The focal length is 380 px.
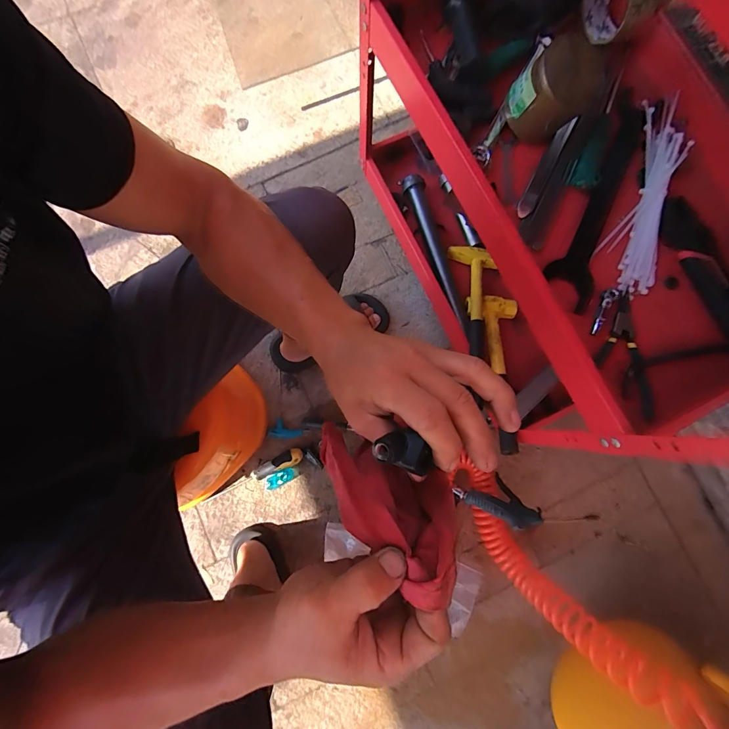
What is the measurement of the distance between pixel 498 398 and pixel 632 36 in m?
0.636

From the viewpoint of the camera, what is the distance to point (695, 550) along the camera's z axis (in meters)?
0.770

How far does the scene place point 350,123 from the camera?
895mm

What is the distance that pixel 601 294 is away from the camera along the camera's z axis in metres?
0.478

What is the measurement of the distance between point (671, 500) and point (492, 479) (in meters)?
0.381

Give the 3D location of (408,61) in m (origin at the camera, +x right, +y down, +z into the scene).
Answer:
(0.053, -0.367, 0.460)

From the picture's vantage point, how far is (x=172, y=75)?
88.0 cm

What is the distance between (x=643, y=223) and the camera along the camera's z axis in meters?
0.502

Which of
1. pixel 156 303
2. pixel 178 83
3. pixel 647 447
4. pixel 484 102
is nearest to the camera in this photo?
pixel 647 447

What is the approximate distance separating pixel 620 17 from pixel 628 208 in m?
0.267

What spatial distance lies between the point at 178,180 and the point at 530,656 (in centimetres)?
95.9

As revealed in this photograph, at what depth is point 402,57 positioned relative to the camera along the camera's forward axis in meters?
0.463

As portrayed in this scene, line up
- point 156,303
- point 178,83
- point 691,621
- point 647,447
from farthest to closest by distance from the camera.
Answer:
point 178,83
point 691,621
point 156,303
point 647,447

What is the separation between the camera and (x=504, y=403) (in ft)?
0.783

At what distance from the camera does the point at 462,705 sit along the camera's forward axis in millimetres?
715

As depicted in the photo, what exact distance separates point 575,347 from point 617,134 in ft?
1.157

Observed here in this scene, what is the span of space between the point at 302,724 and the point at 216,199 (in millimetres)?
899

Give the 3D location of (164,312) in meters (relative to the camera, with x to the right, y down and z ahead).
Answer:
(-0.229, -0.059, 0.435)

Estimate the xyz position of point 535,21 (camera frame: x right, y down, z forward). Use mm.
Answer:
(243, -488, 540)

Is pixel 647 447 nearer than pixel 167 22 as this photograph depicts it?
Yes

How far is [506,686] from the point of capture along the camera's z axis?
0.726 m

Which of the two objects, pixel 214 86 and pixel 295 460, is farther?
pixel 214 86

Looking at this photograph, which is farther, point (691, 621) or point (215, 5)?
point (215, 5)
